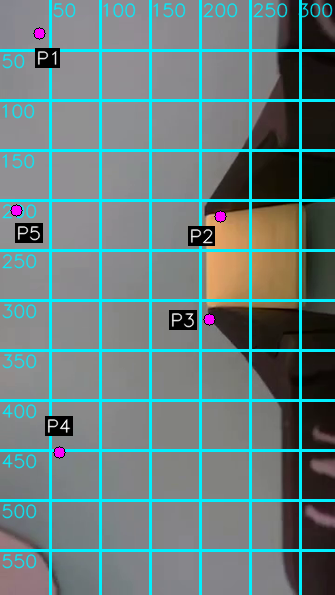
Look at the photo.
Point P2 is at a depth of 3.7 in.
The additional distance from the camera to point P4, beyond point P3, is 2.3 in.
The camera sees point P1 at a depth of 5.7 in.
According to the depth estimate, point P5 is 6.4 in from the camera.
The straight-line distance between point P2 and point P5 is 4.8 in.
